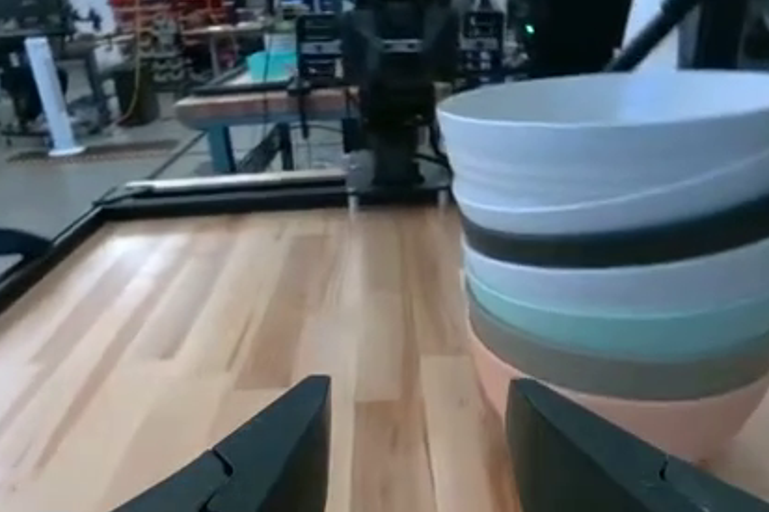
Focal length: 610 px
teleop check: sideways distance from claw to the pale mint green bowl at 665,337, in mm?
right: 102 mm
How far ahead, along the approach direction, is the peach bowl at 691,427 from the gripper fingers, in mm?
approx. 126 mm
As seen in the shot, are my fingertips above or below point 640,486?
above
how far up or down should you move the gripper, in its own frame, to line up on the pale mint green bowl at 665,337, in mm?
down: 36 mm
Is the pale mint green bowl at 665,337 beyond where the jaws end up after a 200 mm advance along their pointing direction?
no
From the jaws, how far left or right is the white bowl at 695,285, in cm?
right: 10.8 cm
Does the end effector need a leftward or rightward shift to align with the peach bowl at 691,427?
right
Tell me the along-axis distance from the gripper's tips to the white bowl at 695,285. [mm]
approx. 115 mm
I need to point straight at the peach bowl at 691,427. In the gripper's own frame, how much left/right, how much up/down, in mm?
right: 125 mm, down: 81 mm
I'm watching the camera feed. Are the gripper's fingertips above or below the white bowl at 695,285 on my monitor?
below
